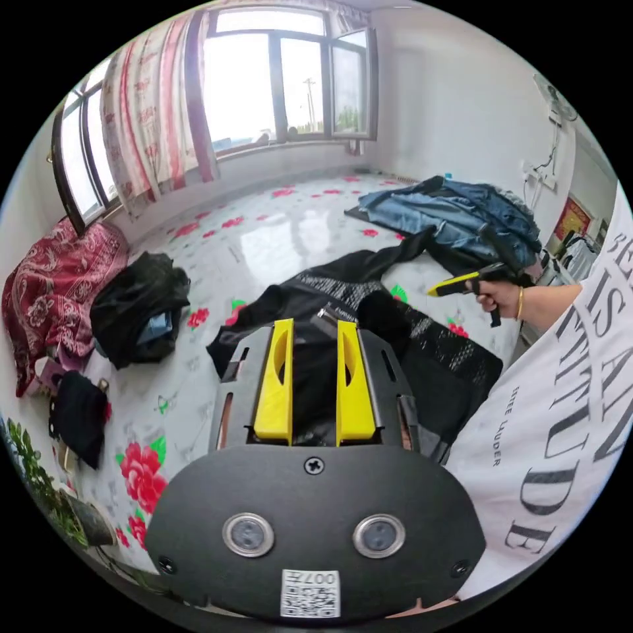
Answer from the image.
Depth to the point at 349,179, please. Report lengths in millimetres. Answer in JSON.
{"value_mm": 1452}
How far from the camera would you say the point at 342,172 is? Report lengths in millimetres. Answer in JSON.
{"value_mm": 1621}
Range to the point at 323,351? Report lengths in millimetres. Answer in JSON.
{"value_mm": 400}
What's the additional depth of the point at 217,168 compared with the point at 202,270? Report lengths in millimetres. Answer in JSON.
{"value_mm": 366}
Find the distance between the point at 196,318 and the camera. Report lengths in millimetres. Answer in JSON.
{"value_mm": 509}
